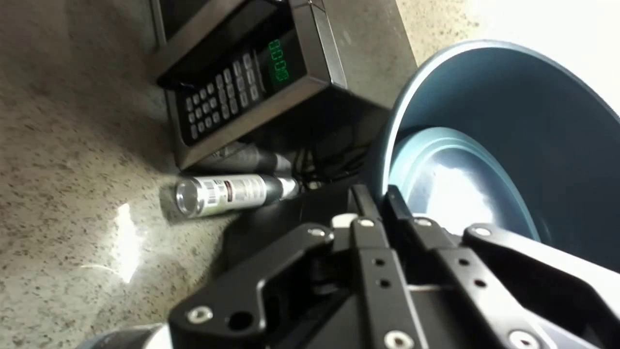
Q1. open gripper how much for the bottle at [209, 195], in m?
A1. 0.049 meters

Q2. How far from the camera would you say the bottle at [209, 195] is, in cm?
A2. 46.4 centimeters

